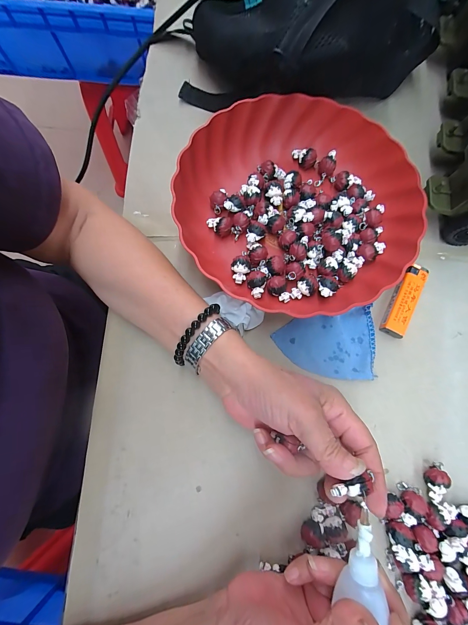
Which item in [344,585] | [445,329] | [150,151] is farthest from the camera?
[150,151]

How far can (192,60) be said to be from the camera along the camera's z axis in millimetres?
369

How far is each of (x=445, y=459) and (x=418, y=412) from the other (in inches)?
1.94

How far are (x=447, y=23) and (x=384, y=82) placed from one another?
0.111m

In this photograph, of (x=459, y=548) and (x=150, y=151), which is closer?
(x=459, y=548)

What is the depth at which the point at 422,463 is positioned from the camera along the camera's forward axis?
0.253 m

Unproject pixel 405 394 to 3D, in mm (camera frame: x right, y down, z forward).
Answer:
(176, 86, 267)

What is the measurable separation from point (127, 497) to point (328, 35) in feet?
1.562

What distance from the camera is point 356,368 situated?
0.869 ft

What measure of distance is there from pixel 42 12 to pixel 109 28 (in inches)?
4.84

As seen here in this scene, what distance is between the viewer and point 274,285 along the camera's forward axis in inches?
10.55

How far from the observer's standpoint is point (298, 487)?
0.245 meters

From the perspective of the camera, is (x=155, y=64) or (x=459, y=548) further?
(x=155, y=64)

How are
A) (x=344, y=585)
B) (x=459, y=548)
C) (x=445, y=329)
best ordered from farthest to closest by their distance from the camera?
(x=445, y=329) > (x=459, y=548) > (x=344, y=585)

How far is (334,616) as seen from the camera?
14.8cm

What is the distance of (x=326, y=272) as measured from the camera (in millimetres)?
275

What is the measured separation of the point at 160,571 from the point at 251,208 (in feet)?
1.203

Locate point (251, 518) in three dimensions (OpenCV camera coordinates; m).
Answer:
(0.016, 0.196, 0.238)

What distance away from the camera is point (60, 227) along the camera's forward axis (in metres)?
0.228

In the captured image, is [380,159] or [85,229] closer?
[85,229]

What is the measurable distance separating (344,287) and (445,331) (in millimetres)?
121

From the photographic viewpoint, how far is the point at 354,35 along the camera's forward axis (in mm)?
269

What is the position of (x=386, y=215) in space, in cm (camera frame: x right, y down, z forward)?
(16.9, -10.5, 29.8)
